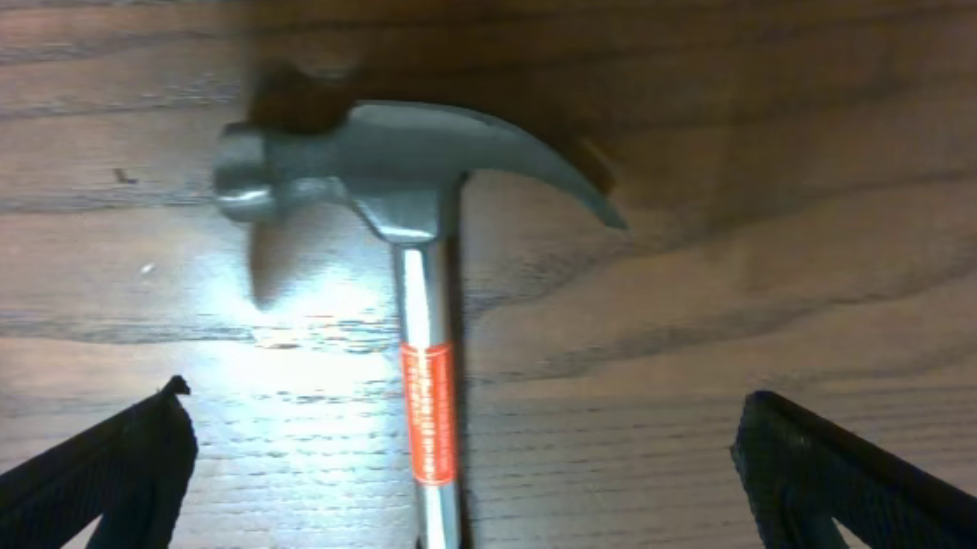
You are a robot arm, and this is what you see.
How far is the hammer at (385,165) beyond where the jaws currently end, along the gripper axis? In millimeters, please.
14mm.
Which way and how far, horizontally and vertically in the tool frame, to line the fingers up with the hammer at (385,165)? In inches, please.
0.5in left, 1.7in up.
